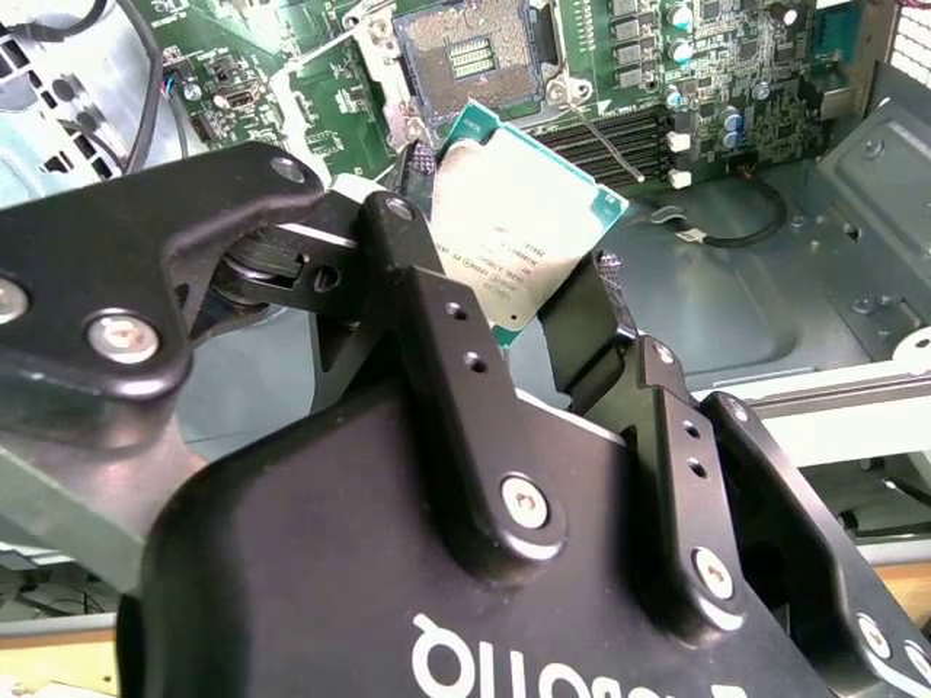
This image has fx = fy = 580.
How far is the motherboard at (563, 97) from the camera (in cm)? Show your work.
Actual span ≈ 30.2 cm
Edge pixels: (182, 97), (837, 97)
Span in the image = 837 - 182 = 655 px
Distance = focal length * actual span / span in the image = 580 * 30.2 / 655 = 26.7 cm
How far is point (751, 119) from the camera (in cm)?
28.1
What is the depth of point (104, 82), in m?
0.287
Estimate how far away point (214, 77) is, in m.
0.273
